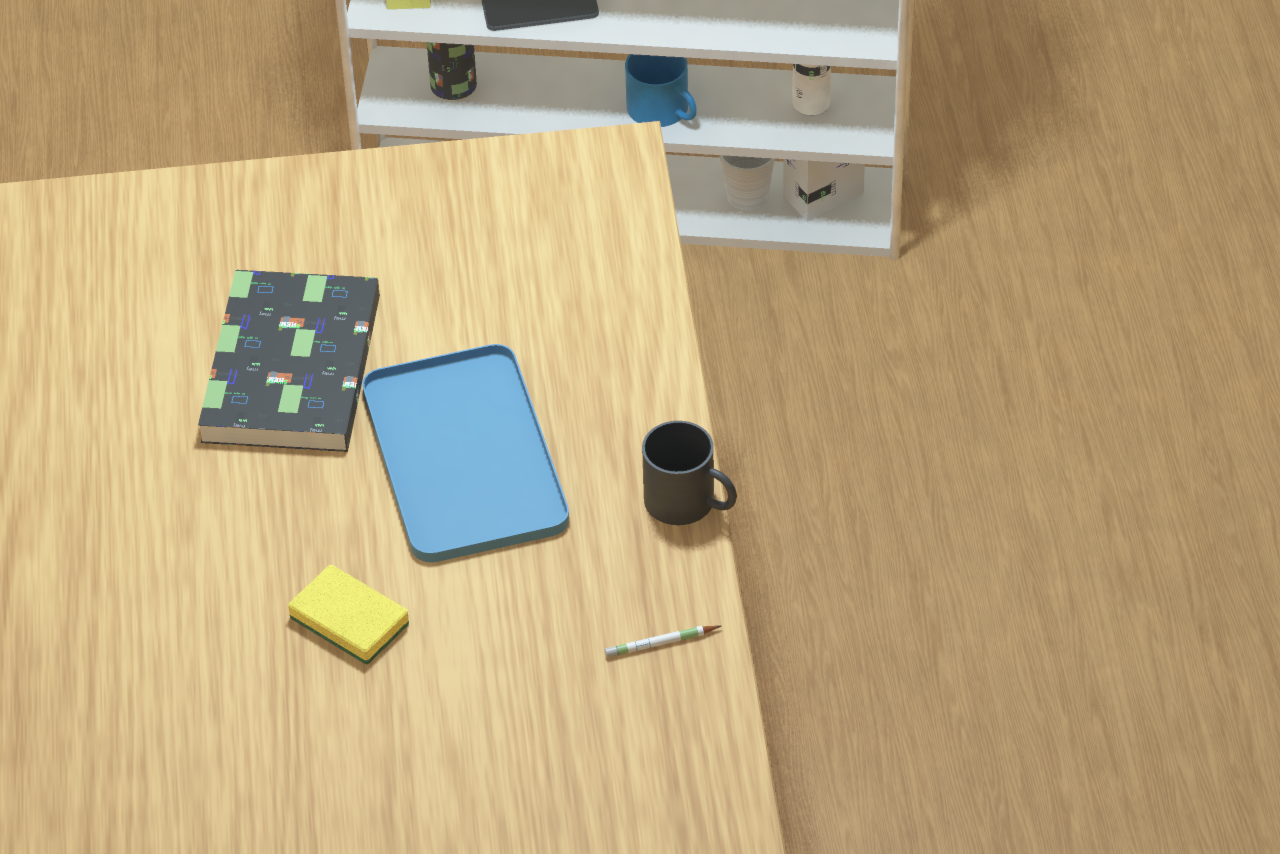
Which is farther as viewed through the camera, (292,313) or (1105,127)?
(1105,127)

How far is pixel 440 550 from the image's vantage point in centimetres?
416.2

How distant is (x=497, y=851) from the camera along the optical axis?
3.907 meters

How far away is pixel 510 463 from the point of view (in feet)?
13.990

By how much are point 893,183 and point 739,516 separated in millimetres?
550

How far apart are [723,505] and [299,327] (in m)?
0.564

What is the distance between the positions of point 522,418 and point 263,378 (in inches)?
11.86

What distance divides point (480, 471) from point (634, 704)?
37.6cm

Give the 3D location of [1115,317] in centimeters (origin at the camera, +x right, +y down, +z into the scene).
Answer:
(66.7, -15.4, 528.8)

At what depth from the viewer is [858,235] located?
538.4 cm

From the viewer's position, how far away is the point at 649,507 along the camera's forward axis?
4205 mm

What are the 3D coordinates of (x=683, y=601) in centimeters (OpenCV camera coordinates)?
(4.8, 19.1, 412.7)

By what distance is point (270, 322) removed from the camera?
172.57 inches

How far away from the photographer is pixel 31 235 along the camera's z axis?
14.869 feet

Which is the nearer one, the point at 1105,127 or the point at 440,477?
the point at 440,477

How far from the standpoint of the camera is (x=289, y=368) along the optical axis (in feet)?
14.217

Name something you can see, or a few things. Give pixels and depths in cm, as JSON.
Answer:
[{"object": "book", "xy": [290, 361], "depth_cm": 434.1}, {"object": "tray", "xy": [465, 453], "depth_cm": 427.6}]
